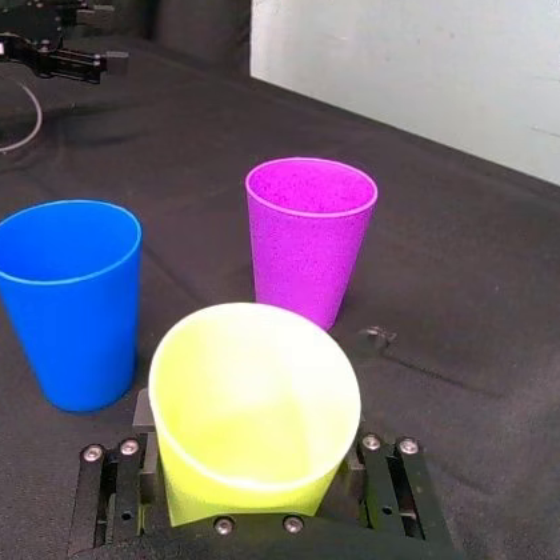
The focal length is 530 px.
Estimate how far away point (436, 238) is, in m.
0.368
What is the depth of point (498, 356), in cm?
27.2
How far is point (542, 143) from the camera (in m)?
0.677
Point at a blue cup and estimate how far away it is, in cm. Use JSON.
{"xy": [66, 299], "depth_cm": 19.1}
